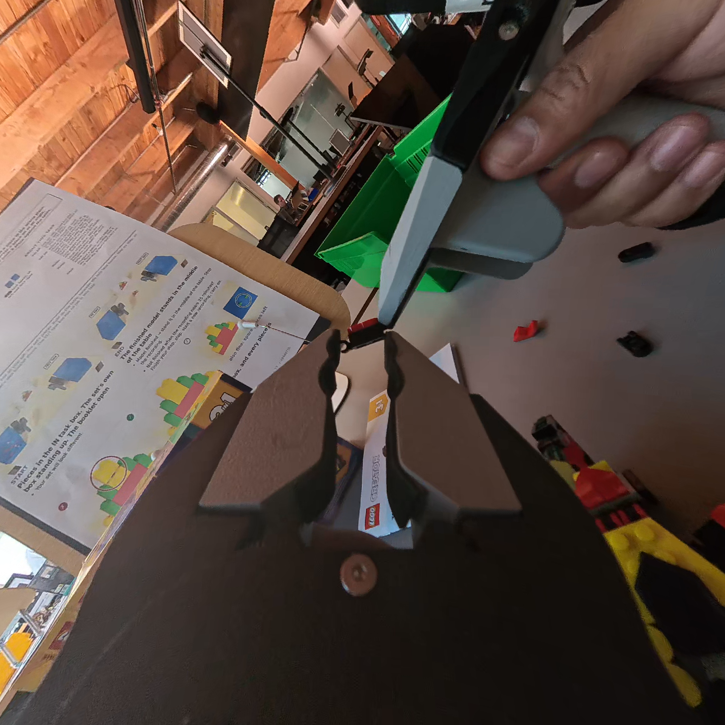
Query: Do you think point [657, 307] or point [242, 65] is closer to the camera?
Result: point [657, 307]
Query: Can you tell me which is farther away, point [406, 28] or point [569, 451]?
Result: point [406, 28]
Query: depth of point [60, 329]
Use inches.
Result: 12.1
Query: Identify the one closer to the camera: point [654, 337] or point [145, 569].
Result: point [145, 569]
